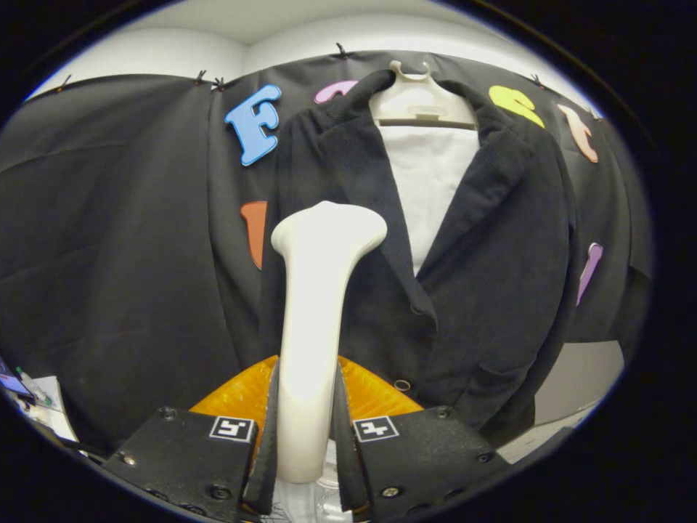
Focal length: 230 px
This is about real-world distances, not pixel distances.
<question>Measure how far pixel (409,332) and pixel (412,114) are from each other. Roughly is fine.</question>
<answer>Around 28 centimetres.</answer>
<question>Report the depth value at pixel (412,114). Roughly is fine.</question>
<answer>Around 21 centimetres.</answer>
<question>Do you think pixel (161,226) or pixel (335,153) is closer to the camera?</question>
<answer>Pixel (335,153).</answer>
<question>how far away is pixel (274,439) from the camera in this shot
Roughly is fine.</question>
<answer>Around 6 centimetres.</answer>
